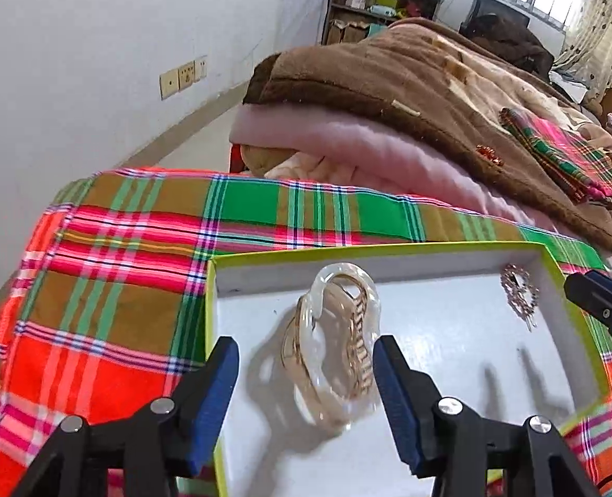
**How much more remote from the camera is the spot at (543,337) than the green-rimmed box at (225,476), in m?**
roughly 0.093 metres

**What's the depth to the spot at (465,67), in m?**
roughly 0.662 metres

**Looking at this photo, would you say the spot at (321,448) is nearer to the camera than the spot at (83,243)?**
yes

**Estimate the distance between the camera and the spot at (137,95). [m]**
roughly 0.820 metres

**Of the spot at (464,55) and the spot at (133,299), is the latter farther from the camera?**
no

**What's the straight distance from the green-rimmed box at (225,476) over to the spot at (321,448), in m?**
roughly 0.055 metres

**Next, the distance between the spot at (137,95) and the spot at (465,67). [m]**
roughly 0.942 metres

